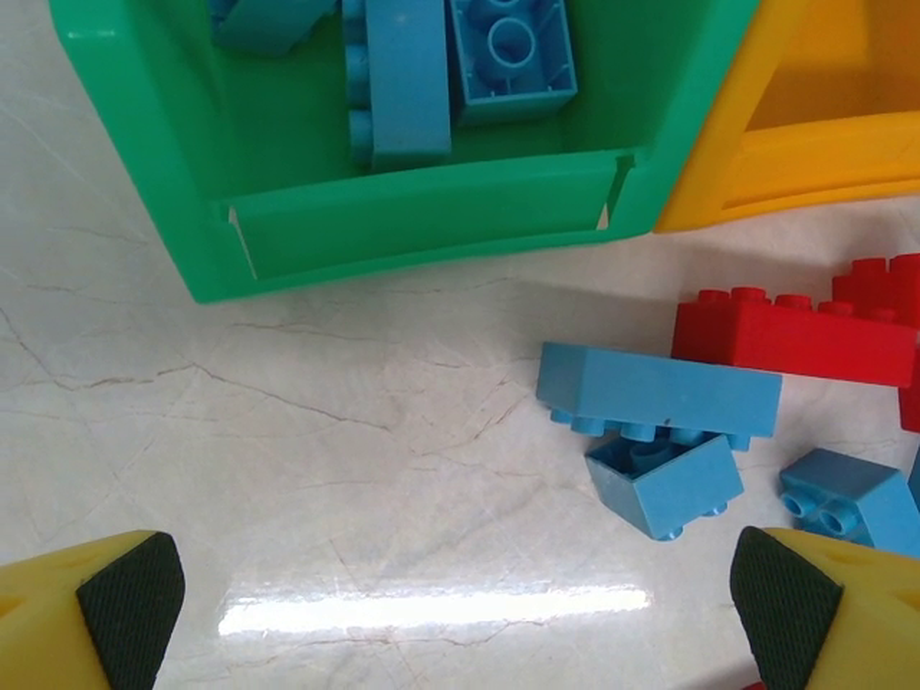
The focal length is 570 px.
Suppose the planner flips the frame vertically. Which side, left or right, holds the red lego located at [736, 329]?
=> right
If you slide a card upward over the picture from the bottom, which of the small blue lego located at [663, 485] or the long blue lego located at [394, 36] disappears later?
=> the long blue lego
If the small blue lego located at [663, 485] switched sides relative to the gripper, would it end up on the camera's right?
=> no
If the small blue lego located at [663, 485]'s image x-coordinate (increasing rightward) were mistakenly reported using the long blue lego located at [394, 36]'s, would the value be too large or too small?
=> too small
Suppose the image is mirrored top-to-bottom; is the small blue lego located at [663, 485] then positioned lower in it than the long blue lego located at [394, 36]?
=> no
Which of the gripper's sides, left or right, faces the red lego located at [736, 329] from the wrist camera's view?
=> right
